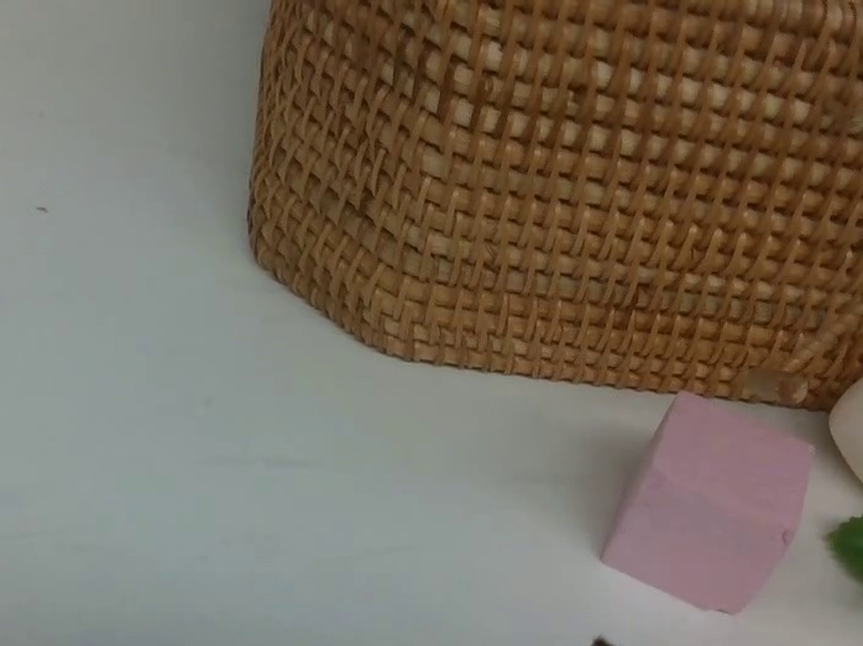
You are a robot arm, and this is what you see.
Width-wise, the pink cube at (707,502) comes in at 34 millimeters.
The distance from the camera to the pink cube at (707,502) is 246 millimeters.
